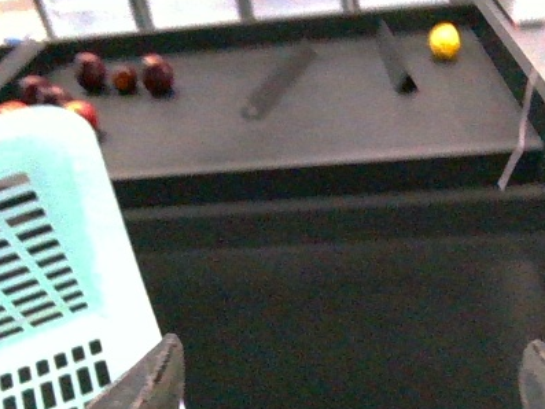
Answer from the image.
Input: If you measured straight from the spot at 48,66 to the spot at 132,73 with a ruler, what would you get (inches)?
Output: Roughly 12.9in
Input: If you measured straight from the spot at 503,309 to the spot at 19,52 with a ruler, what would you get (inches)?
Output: Roughly 56.3in
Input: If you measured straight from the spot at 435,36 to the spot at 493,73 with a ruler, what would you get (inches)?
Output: Roughly 7.0in
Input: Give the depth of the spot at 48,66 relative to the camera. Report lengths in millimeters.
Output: Roughly 1566mm
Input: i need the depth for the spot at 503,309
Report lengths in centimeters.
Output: Roughly 67.2cm
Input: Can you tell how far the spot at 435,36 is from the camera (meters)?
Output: Roughly 1.295m
